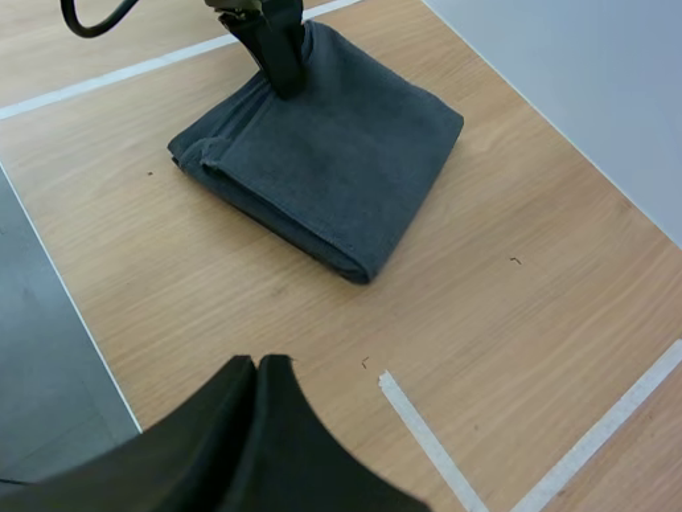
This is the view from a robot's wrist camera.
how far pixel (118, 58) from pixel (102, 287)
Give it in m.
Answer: 0.215 m
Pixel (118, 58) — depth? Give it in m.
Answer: 0.428 m
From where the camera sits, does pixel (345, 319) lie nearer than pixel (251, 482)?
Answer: no
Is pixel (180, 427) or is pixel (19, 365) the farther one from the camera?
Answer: pixel (19, 365)
